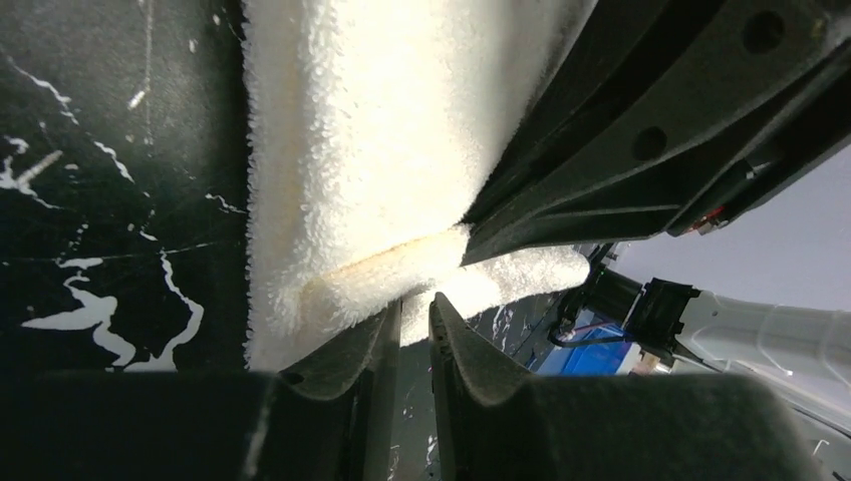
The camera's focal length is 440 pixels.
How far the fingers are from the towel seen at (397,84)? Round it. approx. 7 centimeters
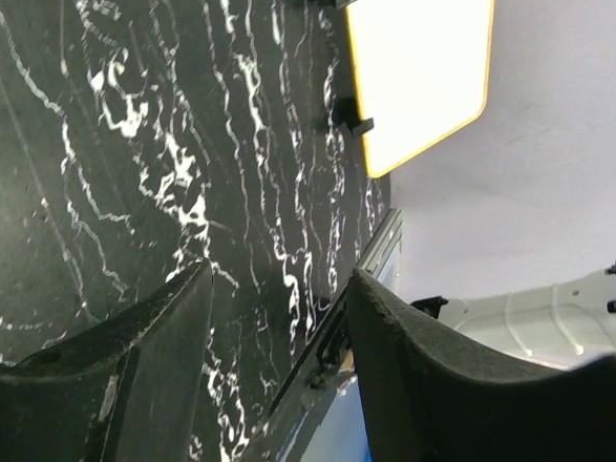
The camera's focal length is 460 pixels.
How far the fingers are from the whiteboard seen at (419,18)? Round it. approx. 45 centimeters
